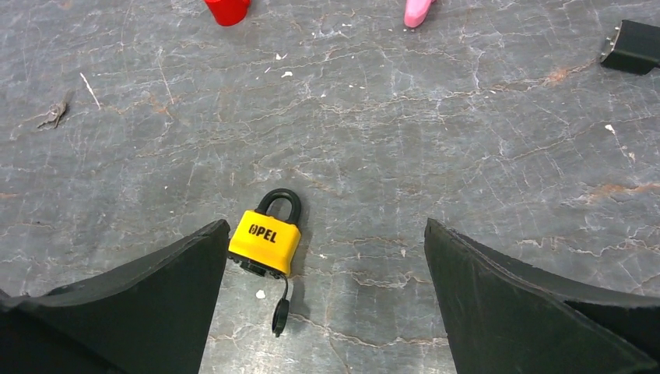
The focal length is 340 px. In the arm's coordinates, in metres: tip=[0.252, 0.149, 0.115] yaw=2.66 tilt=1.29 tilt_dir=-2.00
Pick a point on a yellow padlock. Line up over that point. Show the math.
Yellow padlock: at (265, 244)
Spot straight below the gripper: (356, 267)
Offset right in the picture ≈ -0.060 m
Offset up in the picture ≈ 0.014 m
Picture right, in the arm's axes = (cos(yaw), sin(yaw)) = (cos(2.66), sin(2.66)) = (-0.886, 0.463)
Picture up, in the arm's axes = (-sin(yaw), cos(yaw)) = (-0.463, -0.886)
Move = offset right × picture right + offset up × picture up = -0.060 × (-0.886, 0.463) + 0.014 × (-0.463, -0.886) = (0.047, -0.040) m
Target = tip + move = (0.252, 0.149) + (0.047, -0.040) = (0.299, 0.109) m
Distance to move = √(0.047² + (-0.040)²) = 0.062 m
Lined up before moving (within 0.02 m)? 0.062 ≥ 0.02, so no
